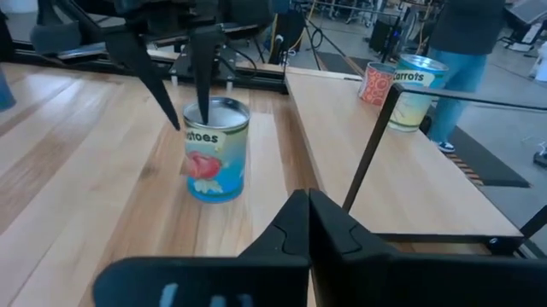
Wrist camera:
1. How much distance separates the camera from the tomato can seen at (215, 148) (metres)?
0.265 metres.
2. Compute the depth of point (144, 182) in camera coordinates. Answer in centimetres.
31.7 centimetres.
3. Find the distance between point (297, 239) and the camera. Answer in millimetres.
66 millimetres.
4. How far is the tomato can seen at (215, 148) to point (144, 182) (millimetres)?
115 millimetres.
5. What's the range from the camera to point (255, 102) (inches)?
21.1 inches.
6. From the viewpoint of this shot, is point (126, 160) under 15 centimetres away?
No.
